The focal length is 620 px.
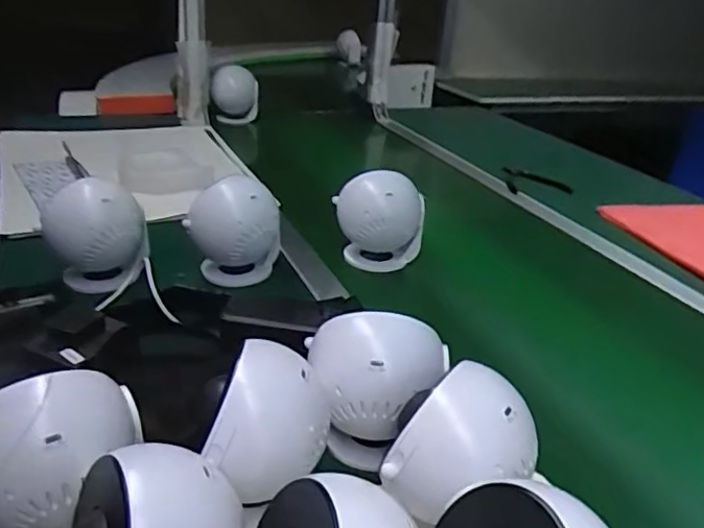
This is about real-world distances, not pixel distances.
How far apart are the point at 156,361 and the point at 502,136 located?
1373 millimetres

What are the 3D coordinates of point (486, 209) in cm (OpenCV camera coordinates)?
(23.9, -9.8, 110.9)

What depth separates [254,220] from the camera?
709 millimetres

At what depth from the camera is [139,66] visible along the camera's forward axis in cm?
166.3

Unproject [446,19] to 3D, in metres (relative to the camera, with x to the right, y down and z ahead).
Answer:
(0.346, -0.897, 2.280)

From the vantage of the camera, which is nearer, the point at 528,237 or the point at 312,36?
the point at 528,237

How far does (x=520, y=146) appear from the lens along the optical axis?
5.668 feet

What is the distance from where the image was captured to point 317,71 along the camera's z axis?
234.9cm

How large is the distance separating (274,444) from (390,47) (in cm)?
134.8

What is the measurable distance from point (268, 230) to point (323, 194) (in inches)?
30.98

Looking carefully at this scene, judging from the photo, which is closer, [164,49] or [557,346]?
[557,346]

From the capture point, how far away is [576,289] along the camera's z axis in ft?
3.006

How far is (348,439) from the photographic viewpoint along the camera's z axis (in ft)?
1.601

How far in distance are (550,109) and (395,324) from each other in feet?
6.033

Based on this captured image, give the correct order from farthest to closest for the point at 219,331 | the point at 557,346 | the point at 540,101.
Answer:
the point at 540,101 → the point at 557,346 → the point at 219,331

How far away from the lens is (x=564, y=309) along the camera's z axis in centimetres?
94.4

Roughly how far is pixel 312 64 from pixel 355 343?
205.7 centimetres

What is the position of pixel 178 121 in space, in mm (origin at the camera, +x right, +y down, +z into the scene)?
(-385, -316, 1378)

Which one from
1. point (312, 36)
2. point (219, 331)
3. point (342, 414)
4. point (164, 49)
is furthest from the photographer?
point (312, 36)

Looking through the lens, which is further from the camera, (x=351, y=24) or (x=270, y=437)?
(x=351, y=24)

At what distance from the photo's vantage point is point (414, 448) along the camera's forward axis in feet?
1.268

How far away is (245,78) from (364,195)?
739 millimetres

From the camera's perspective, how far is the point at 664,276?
2.767 feet
